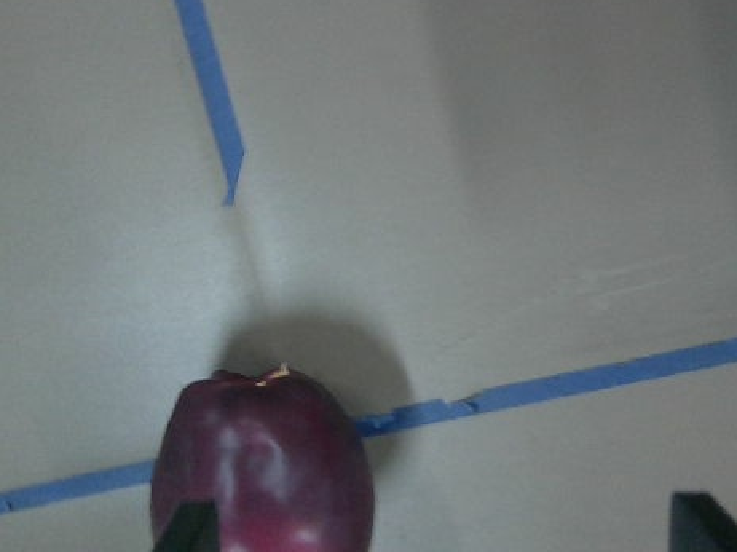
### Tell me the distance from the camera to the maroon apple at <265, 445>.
9.9 inches

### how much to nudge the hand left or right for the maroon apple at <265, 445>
left by 2.1 inches

